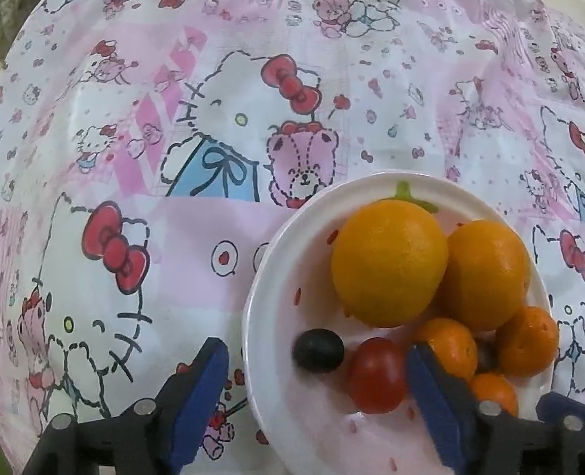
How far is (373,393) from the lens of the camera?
0.131m

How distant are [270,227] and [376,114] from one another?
0.109 metres

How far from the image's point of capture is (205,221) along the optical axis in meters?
0.164

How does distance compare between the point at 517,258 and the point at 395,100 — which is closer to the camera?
the point at 517,258

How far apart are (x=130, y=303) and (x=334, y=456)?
0.414ft

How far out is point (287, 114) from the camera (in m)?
0.194

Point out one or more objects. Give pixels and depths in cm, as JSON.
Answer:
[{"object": "plate", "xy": [274, 396], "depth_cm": 12.7}]

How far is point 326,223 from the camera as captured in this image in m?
0.161

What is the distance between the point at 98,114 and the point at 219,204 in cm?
10.7

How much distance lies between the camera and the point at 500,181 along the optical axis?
0.649 ft

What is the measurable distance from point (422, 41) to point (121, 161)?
27.0 centimetres

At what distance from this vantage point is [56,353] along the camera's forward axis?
117 millimetres

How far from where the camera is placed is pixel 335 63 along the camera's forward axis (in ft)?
0.708

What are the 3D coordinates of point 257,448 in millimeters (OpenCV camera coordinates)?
(-20, 107, 132)

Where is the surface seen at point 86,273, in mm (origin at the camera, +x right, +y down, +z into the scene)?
(-103, 15, 130)

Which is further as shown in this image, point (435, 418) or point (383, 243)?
point (383, 243)

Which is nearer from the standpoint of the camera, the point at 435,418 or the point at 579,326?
the point at 435,418

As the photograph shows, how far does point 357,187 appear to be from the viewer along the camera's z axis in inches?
6.54
